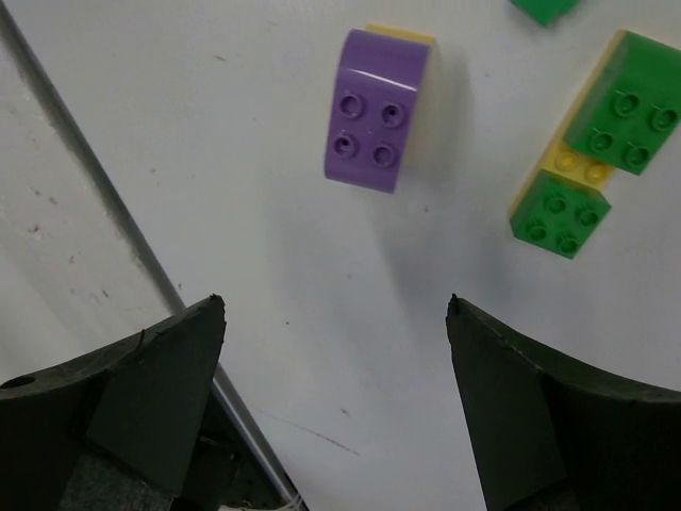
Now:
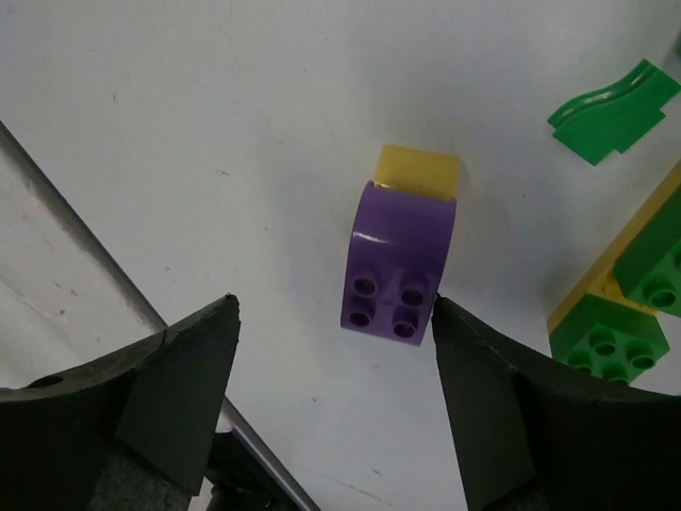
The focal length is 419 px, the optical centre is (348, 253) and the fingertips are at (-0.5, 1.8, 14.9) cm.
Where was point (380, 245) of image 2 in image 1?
[363, 76]
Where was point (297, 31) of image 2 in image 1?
out of view
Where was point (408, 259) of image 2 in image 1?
[387, 91]
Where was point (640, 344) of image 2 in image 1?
[586, 203]
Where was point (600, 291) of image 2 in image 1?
[553, 165]
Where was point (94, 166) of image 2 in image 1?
[93, 54]
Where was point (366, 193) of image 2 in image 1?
[351, 35]
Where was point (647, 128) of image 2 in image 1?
out of view
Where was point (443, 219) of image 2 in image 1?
[417, 57]
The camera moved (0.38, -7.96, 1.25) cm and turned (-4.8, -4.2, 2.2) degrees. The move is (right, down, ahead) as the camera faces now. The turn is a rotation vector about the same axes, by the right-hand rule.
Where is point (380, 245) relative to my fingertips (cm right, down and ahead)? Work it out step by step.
In image 1: (363, 76)
Lens distortion: small
Without the rotation = (363, 76) rotated by (4.8, 4.2, -2.2) degrees = (387, 31)
Parallax in y = 31 - 245 = -214 px
Pixels from centre = 31 - 253 = -222 px
Depth = (focal length * move down - pixels from centre * move ahead) / parallax = (419 * (-7.96) - (-222) * 1.25) / (-214) = (-3335.24 - (-277.5)) / (-214) = -3057.74 / (-214) = 14.3 cm
Right of the camera = (x - centre x) * depth / focal length = (380 - 348) * 14.3 / 419 = 1.1 cm
Down from the camera = (y - centre y) * depth / focal length = (245 - 253) * 14.3 / 419 = -0.3 cm
Offset = (right, down, depth) - fingertips = (1.1, -0.3, 14.3) - (-0.5, 1.8, 14.9) = (1.6, -2.1, -0.6) cm
Would closing now pinch that exact spot? no
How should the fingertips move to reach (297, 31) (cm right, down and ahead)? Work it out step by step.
In image 1: out of view, so can't triangulate
Depth by eye ~ 15.4 cm
Right of the camera = (x - centre x) * depth / focal length = (297 - 348) * 15.4 / 419 = -1.9 cm
Down from the camera = (y - centre y) * depth / focal length = (31 - 253) * 15.4 / 419 = -8.2 cm
Offset = (right, down, depth) - fingertips = (-1.9, -8.2, 15.4) - (-0.5, 1.8, 14.9) = (-1.4, -10.0, 0.5) cm
Would closing now pinch that exact spot? no
